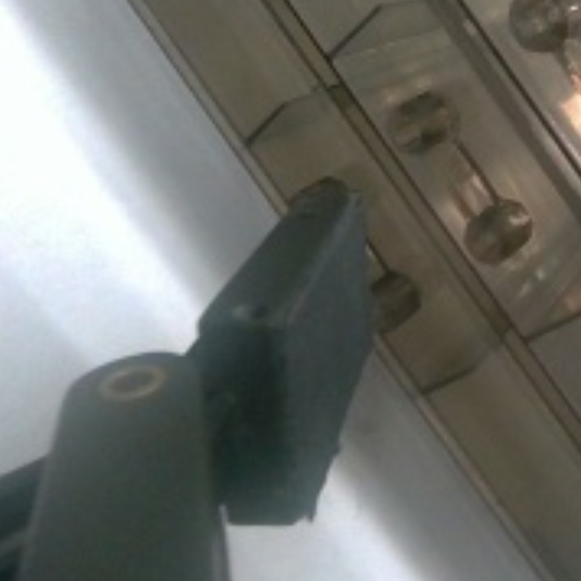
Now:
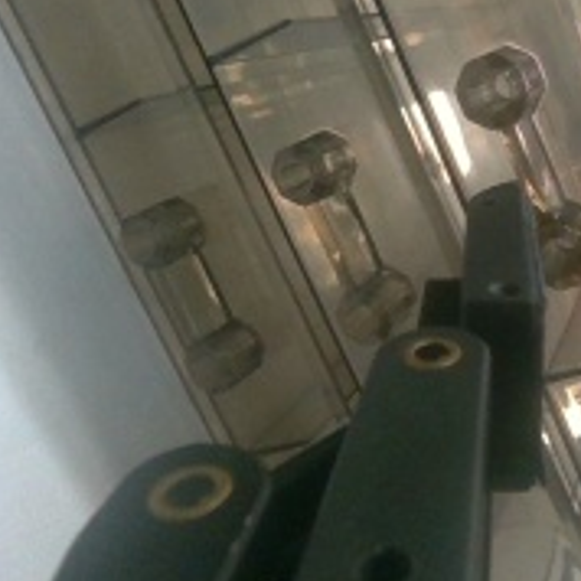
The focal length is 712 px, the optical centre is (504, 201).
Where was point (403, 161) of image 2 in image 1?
[502, 109]
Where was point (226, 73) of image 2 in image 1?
[344, 64]
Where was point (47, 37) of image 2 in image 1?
[209, 70]
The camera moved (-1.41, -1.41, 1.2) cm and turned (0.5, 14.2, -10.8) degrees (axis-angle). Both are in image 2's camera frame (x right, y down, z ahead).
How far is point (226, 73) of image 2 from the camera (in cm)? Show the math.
Match in image 1: (344, 64)
Lens distortion: small
Corrected for the turn = (344, 64) rotated by (-0.5, -14.2, 10.8) degrees = (177, 11)
Parallax in y = 11 - 73 = -62 px
Pixels from centre = 11 - 201 = -190 px
Depth = (focal length × move down - pixels from centre × move ahead) / parallax = (712 × (-1.41) - (-190) × 1.2) / (-62) = (-1003.92 - (-228)) / (-62) = -775.92 / (-62) = 12.5 cm
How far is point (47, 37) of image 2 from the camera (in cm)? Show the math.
Match in image 1: (209, 70)
Lens distortion: small
Corrected for the turn = (209, 70) rotated by (-0.5, -14.2, 10.8) degrees = (11, -21)
Parallax in y = -21 - 37 = -58 px
Pixels from centre = -21 - 201 = -222 px
Depth = (focal length × move down - pixels from centre × move ahead) / parallax = (712 × (-1.41) - (-222) × 1.2) / (-58) = (-1003.92 - (-266.4)) / (-58) = -737.52 / (-58) = 12.7 cm
